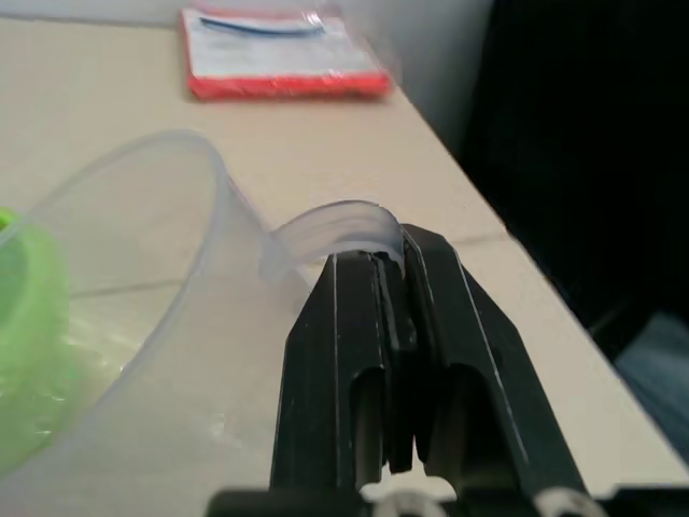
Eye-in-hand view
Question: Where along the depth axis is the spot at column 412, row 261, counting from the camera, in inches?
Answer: Along the camera's viewing axis, the spot at column 412, row 261 is 2.8 inches out.

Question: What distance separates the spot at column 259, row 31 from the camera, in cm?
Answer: The spot at column 259, row 31 sits 50.9 centimeters from the camera.

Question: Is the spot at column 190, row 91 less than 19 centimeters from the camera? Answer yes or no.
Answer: No

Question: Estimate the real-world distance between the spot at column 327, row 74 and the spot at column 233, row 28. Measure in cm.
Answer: The straight-line distance between the spot at column 327, row 74 and the spot at column 233, row 28 is 14.0 centimeters.

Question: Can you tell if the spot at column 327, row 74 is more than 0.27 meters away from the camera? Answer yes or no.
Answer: Yes

